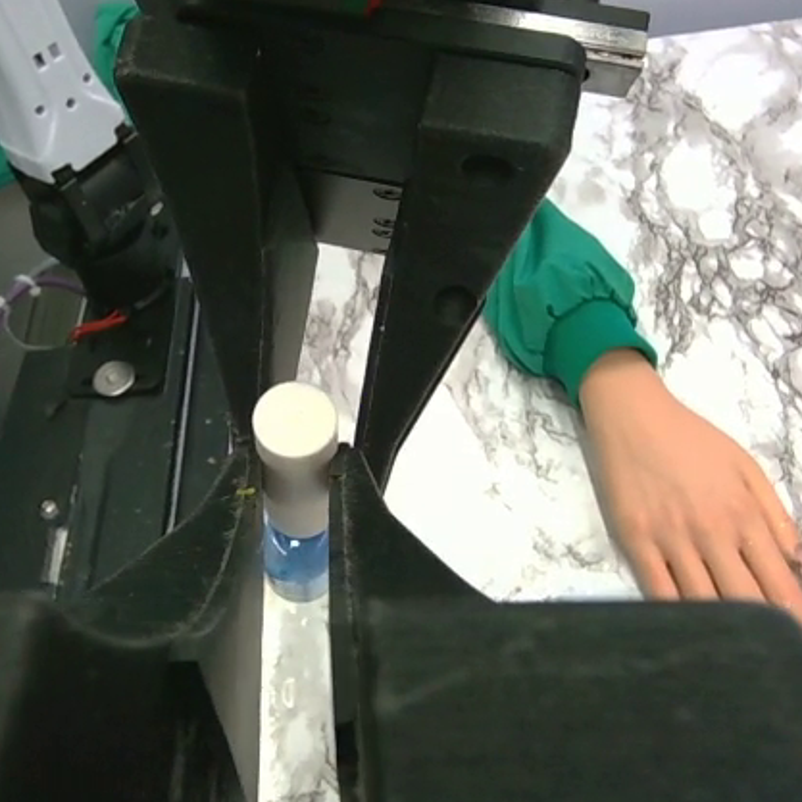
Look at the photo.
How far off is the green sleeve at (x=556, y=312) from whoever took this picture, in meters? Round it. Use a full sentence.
Looking through the camera, the green sleeve at (x=556, y=312) is about 0.44 m away.
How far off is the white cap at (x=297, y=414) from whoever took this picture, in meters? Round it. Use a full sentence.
Looking through the camera, the white cap at (x=297, y=414) is about 0.13 m away.
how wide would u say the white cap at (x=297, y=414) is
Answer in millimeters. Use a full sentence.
In reality, the white cap at (x=297, y=414) is 12 mm wide.
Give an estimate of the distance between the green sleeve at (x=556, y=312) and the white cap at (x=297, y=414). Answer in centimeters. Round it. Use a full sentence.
The distance from the green sleeve at (x=556, y=312) to the white cap at (x=297, y=414) is 34 cm.
